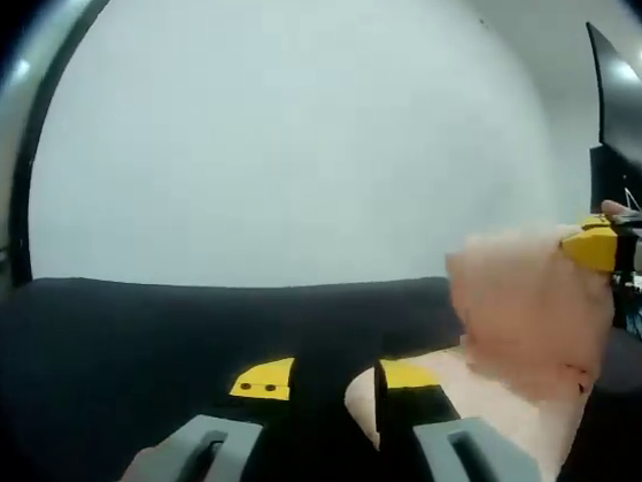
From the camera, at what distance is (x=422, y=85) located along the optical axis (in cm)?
60.5

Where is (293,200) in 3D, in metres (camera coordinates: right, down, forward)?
(-0.058, -0.084, 0.504)

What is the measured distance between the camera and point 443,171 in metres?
0.671

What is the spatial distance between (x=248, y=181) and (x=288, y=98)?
20.6cm

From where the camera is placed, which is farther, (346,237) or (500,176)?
(500,176)

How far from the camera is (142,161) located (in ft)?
1.190

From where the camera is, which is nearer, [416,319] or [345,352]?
[345,352]

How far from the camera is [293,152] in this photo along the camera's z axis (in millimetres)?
490

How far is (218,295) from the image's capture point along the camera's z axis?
394 mm

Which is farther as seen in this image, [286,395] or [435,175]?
[435,175]

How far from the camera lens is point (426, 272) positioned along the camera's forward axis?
0.692 meters

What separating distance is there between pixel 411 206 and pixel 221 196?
1.595 feet

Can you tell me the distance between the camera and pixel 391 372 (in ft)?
0.278

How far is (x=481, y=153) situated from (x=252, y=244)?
0.865m

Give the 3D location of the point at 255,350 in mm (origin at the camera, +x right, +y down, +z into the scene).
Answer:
(-71, 113, 230)

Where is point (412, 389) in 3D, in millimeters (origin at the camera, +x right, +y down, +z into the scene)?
(32, 52, 70)

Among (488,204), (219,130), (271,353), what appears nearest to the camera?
(271,353)

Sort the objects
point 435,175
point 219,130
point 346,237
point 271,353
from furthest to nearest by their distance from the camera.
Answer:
point 435,175 → point 346,237 → point 219,130 → point 271,353

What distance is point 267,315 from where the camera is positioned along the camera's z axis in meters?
0.329

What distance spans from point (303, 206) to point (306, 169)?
80 mm

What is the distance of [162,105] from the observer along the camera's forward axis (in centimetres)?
35.8

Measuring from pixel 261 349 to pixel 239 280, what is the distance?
0.264 metres

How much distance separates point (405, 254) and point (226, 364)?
56.4 centimetres
